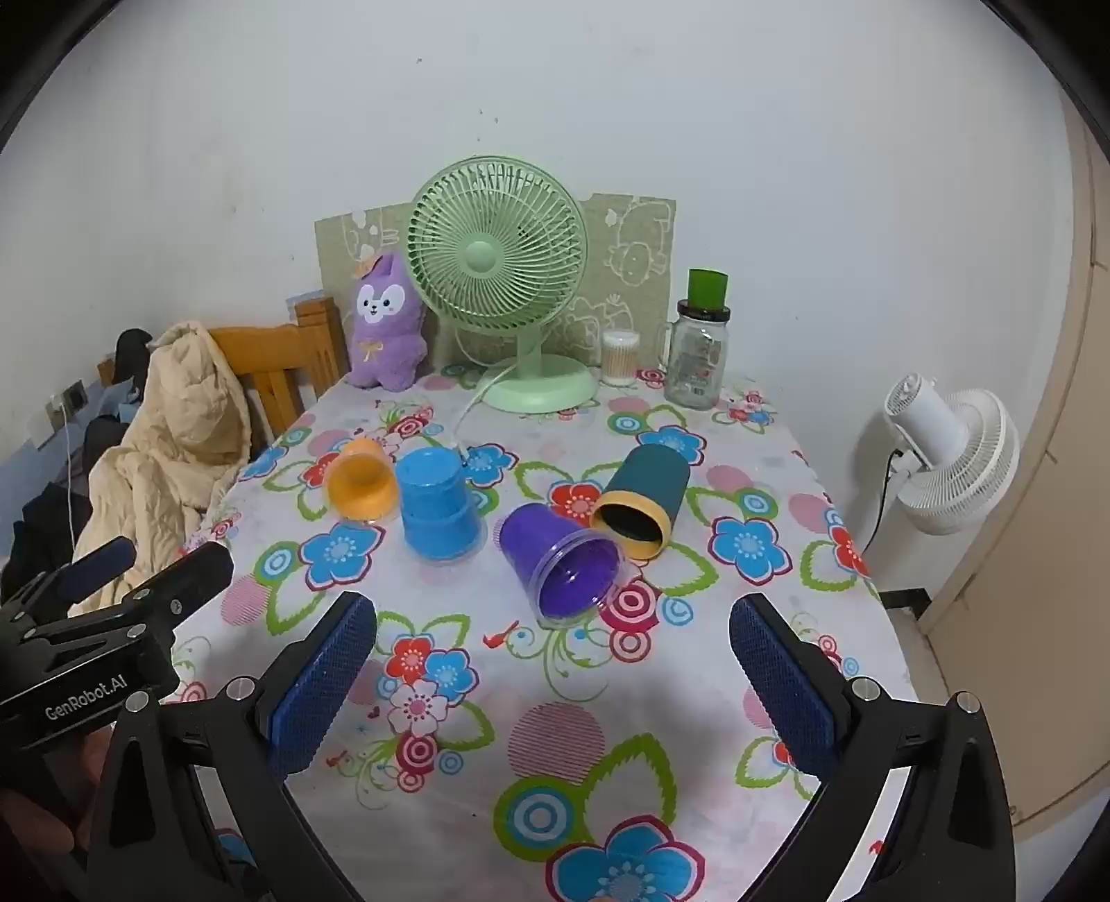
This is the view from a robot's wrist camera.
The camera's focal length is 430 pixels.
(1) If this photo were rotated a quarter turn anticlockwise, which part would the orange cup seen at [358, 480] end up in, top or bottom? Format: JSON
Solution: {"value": "bottom"}
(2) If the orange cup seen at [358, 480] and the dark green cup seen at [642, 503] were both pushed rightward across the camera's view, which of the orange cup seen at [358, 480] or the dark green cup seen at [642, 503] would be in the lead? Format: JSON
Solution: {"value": "the dark green cup"}
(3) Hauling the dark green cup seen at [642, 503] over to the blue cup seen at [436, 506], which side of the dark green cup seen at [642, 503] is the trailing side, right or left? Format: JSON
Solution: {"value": "right"}
